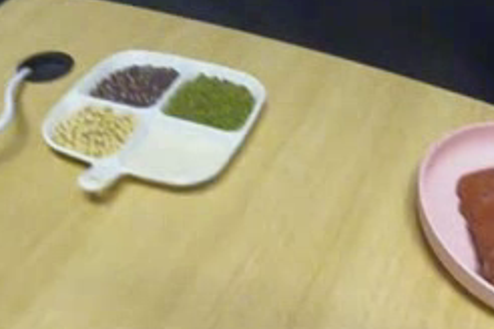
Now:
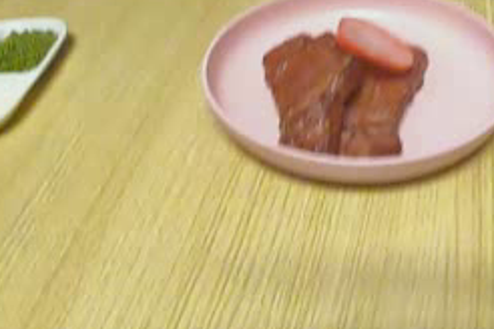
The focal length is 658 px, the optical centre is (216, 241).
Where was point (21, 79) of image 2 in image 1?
[224, 136]
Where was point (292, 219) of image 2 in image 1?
out of view
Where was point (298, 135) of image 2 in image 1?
out of view
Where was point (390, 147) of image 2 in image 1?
out of view
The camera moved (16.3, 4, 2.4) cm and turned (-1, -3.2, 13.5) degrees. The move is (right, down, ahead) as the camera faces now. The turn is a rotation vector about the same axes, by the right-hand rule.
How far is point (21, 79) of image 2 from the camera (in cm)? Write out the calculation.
Same point in image 1: (224, 136)
Lens distortion: too large to triangulate
Depth by eye ≈ 48.5 cm
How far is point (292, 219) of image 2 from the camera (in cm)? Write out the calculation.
Same point in image 1: out of view, so can't triangulate
Depth by eye ≈ 36.3 cm
